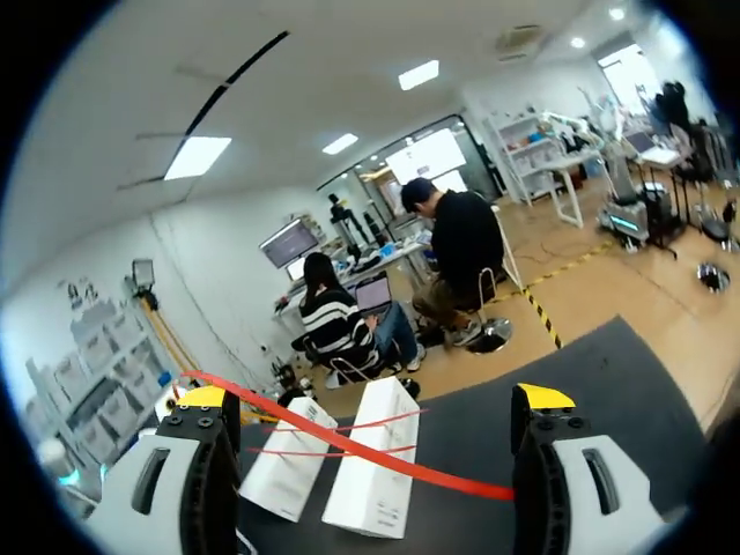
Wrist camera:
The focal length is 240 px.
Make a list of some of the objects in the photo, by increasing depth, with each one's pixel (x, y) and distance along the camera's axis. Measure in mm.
black office chair: [346, 372]; 1279 mm
black office chair: [495, 333]; 1559 mm
laptop: [374, 297]; 1723 mm
white desk: [562, 165]; 1728 mm
white desk: [294, 303]; 2263 mm
black computer monitor: [293, 241]; 2428 mm

